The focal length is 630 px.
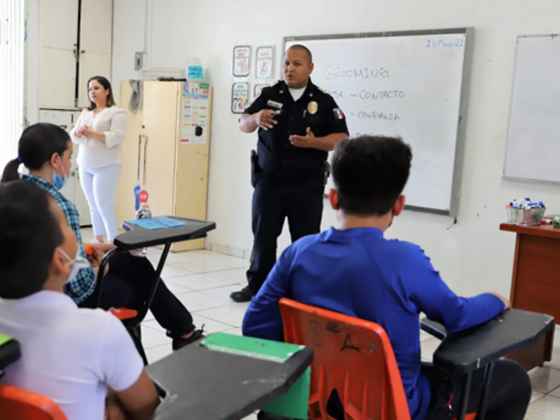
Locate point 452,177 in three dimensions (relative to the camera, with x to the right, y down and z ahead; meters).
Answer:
(1.13, -0.21, 4.13)

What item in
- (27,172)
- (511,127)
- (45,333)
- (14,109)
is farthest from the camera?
(14,109)

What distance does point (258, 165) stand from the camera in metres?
3.88

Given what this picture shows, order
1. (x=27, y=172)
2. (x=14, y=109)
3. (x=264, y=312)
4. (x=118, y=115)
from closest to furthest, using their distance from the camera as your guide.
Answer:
(x=264, y=312) < (x=27, y=172) < (x=118, y=115) < (x=14, y=109)

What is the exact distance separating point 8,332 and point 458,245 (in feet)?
11.5

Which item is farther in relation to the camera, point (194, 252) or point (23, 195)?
point (194, 252)

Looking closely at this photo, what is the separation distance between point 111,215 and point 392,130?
2.35 metres

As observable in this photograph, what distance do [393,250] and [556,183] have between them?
2699 millimetres

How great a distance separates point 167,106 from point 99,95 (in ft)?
2.32

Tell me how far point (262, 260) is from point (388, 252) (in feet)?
8.22

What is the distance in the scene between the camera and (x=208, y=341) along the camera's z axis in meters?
1.26

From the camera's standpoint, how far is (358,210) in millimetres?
1480

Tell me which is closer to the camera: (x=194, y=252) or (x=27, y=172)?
(x=27, y=172)

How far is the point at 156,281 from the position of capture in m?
2.24

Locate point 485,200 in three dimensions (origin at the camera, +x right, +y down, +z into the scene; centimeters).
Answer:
(131, -6, 401)

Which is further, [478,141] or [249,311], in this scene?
[478,141]

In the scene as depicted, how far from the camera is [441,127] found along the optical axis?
415 centimetres

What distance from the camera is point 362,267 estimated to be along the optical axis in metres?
1.38

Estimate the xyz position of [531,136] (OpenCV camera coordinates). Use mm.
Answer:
(1499, -439, 3773)

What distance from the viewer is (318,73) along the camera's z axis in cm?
482

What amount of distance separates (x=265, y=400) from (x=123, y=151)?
5.27 m

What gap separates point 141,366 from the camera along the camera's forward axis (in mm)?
1065

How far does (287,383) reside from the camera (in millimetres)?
1062
